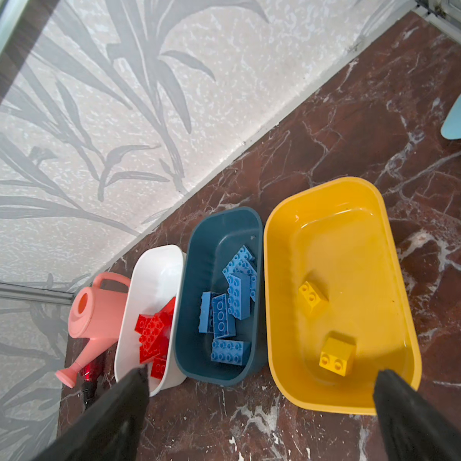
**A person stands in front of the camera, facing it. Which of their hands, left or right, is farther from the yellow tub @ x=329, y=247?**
right

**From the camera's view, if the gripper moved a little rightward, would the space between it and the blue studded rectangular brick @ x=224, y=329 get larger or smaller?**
larger

